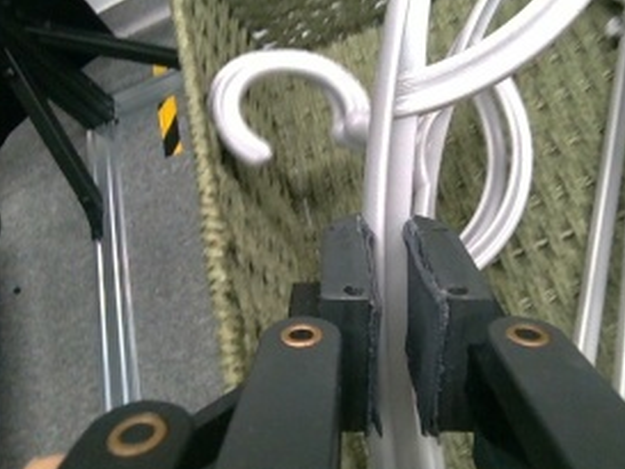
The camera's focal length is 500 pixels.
Operator: Next, the distance between the spot at pixel (578, 248) and the spot at pixel (143, 154). [millimeters] Just the number.
Robot: 1132
Operator: The hook at (285, 65) vs the spot at pixel (557, 392), which is nearer the lens?
Robot: spot at pixel (557, 392)
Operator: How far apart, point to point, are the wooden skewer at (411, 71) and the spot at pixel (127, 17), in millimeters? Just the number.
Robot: No wooden skewer in this image
